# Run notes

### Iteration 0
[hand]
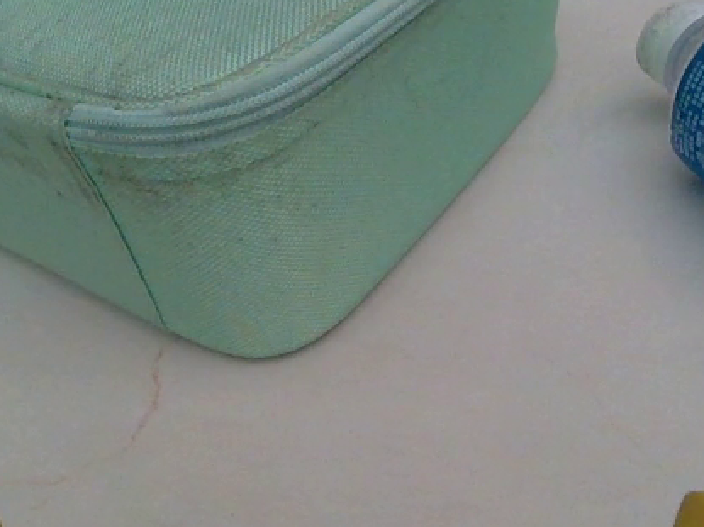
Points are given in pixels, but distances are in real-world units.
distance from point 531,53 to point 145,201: 164 millimetres.
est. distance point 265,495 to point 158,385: 54 millimetres.

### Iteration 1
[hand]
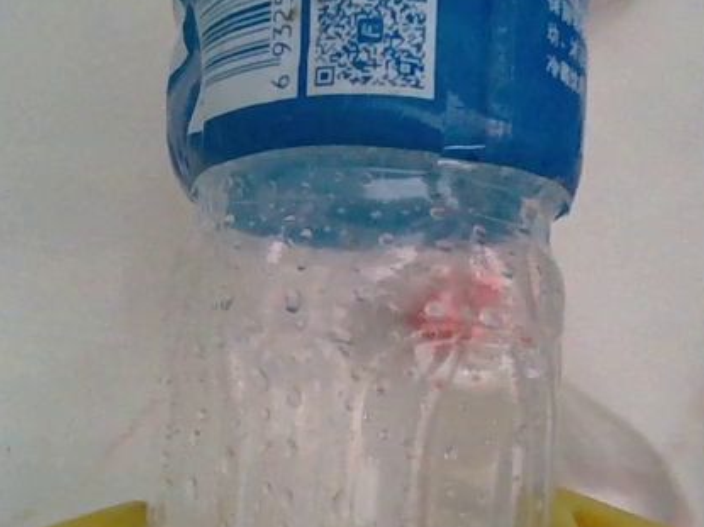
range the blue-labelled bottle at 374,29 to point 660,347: 224 millimetres.
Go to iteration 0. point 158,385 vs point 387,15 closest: Point 387,15.

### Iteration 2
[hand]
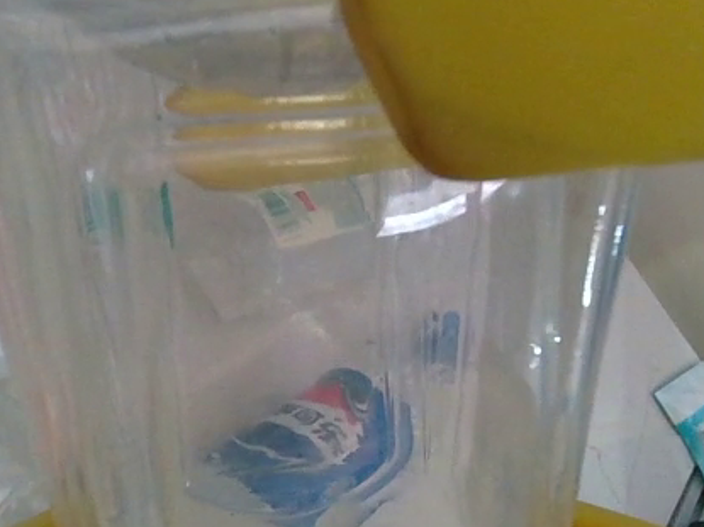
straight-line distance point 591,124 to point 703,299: 682 millimetres.
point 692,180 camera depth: 608 millimetres.
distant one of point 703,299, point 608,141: Point 703,299.

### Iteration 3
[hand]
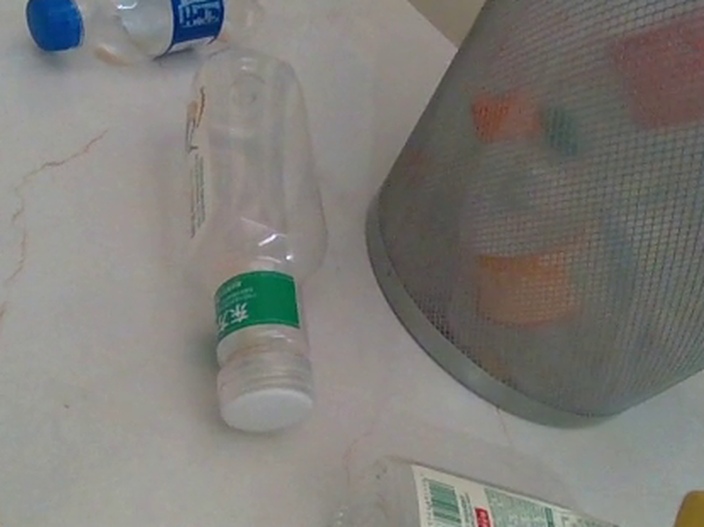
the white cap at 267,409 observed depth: 270 millimetres.
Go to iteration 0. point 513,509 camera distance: 163 millimetres.
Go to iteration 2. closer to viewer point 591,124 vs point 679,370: Point 591,124.
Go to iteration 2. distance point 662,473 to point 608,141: 522 millimetres.
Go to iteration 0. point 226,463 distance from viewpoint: 182 millimetres.
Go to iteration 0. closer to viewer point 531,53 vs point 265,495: Point 265,495.
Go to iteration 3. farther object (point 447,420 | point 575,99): Point 447,420.
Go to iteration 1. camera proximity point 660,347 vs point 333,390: Point 333,390.
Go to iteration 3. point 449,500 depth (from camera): 244 millimetres.
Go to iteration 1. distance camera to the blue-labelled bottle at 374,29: 68 millimetres.
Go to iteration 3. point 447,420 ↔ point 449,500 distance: 107 millimetres.
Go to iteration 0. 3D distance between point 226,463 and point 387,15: 127 millimetres.
